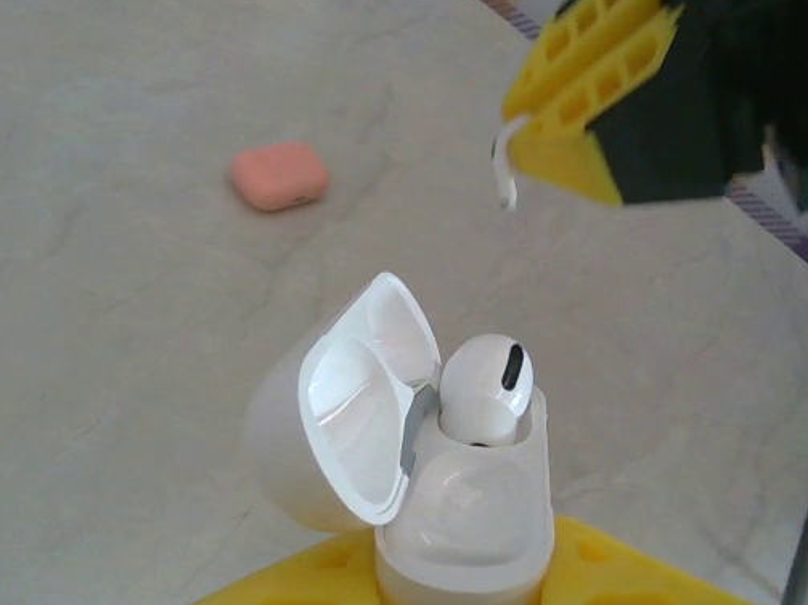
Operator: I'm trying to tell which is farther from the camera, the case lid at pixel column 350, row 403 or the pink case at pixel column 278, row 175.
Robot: the pink case
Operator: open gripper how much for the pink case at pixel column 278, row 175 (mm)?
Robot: around 61 mm
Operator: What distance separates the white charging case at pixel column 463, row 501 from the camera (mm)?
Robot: around 79 mm
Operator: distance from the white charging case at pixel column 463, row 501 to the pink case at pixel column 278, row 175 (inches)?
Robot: around 14.0 in
